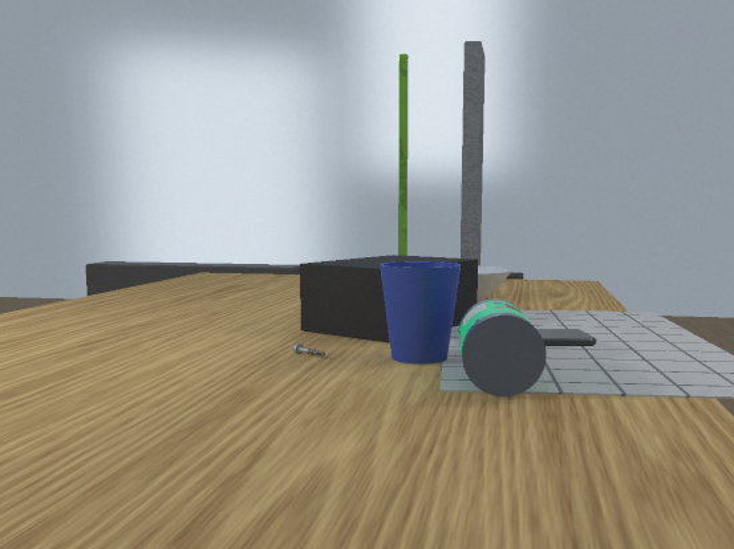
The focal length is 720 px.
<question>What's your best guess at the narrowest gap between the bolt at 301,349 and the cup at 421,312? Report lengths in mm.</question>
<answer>67</answer>
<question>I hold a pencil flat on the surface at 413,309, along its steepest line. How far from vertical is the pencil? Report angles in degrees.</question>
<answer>7</answer>
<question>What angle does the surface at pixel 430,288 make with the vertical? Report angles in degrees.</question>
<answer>7</answer>
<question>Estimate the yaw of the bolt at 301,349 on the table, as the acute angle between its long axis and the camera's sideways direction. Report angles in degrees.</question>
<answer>45</answer>
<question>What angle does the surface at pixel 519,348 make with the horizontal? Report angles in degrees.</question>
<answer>90</answer>
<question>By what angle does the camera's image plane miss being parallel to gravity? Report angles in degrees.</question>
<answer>5</answer>
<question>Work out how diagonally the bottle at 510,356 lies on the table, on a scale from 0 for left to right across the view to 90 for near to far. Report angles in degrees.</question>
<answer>85</answer>
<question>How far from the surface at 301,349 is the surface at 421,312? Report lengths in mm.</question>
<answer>143</answer>
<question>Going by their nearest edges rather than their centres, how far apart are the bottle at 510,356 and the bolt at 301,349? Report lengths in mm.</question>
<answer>143</answer>
